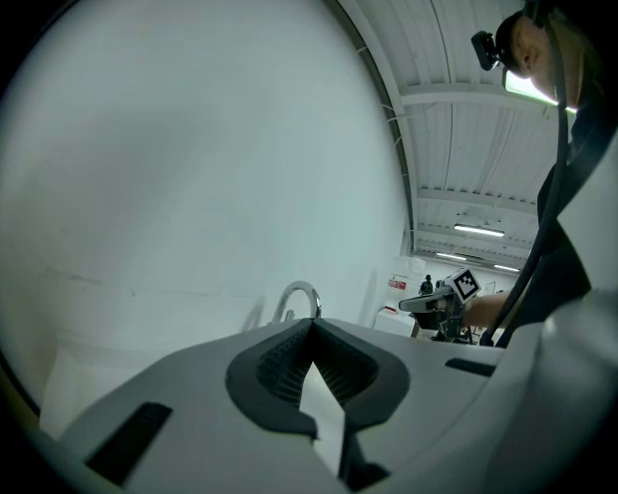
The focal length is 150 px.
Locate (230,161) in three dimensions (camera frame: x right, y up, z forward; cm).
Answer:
(-18.6, 20.2, 30.7)

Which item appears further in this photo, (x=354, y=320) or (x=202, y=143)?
(x=354, y=320)

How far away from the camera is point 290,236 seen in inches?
19.36

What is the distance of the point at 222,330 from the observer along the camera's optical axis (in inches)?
13.56

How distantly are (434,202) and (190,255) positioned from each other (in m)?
3.881

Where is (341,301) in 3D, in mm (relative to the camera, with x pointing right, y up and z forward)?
(197, -333, 879)

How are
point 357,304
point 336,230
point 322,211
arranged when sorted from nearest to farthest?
point 322,211 < point 336,230 < point 357,304

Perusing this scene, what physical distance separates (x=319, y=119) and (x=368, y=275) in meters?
1.146

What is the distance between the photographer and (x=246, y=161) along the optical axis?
0.338 metres

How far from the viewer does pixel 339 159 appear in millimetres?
651

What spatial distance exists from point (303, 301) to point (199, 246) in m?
0.433

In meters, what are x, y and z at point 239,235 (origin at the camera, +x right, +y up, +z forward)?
(-0.174, 0.029, 0.359)

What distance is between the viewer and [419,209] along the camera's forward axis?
3.124 metres

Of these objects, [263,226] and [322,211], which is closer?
[263,226]

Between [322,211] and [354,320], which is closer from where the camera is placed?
[322,211]

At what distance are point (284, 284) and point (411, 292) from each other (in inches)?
39.76

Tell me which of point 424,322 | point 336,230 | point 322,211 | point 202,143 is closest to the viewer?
point 202,143

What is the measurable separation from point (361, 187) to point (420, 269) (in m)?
0.780

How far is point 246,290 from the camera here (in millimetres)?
393

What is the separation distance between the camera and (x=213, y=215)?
303 millimetres

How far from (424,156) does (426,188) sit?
863 millimetres

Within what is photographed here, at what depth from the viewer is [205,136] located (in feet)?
0.819

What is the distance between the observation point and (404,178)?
85.27 inches
